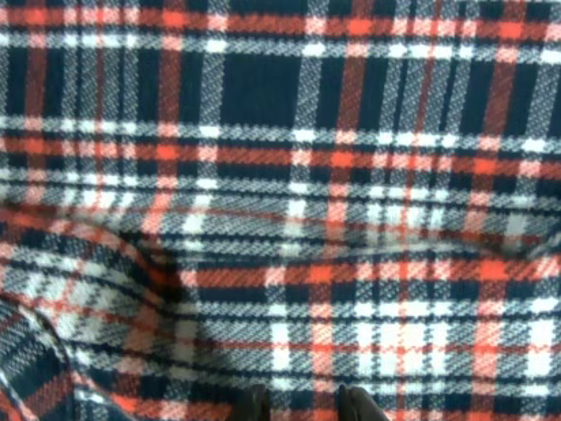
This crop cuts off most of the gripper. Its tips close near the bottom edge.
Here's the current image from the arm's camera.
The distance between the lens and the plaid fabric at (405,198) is 125 millimeters.
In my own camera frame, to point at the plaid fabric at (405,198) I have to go up.
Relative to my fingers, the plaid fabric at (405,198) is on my right.
